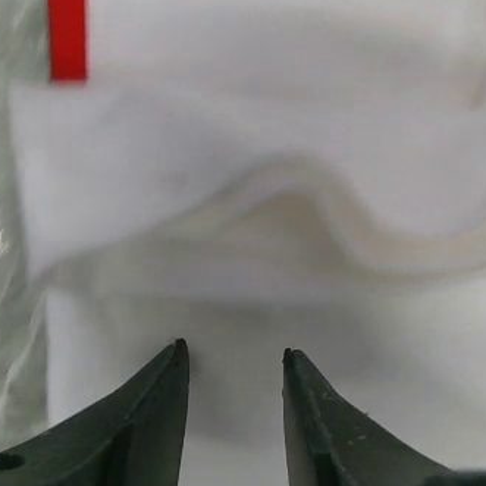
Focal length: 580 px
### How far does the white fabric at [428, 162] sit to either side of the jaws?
51 mm to the right

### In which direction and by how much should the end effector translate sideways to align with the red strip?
39 mm to the left

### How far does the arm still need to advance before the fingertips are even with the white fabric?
About 45 mm

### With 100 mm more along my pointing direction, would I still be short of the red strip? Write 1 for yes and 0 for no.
0

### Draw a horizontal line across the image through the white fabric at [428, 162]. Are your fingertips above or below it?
Below

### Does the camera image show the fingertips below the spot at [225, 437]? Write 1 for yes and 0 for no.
0

